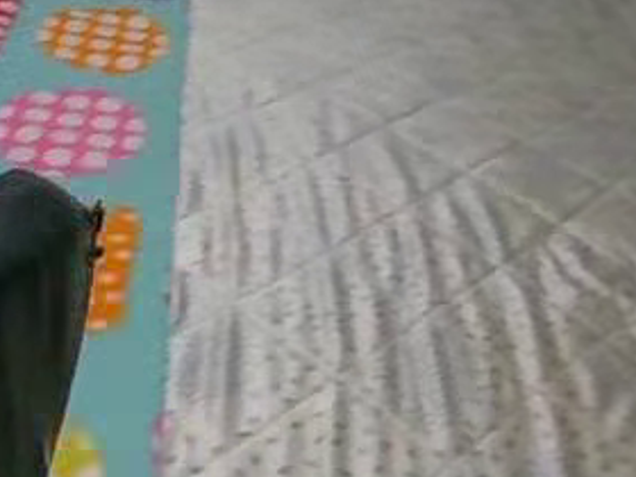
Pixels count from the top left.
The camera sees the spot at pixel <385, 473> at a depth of 0.55 m.
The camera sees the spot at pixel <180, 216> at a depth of 0.70 m.
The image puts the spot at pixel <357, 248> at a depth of 0.71 m.
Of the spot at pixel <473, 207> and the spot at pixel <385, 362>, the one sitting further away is the spot at pixel <473, 207>.
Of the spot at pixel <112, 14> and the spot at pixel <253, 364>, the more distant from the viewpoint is the spot at pixel <112, 14>.
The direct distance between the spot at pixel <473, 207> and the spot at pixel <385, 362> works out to 0.21 m.
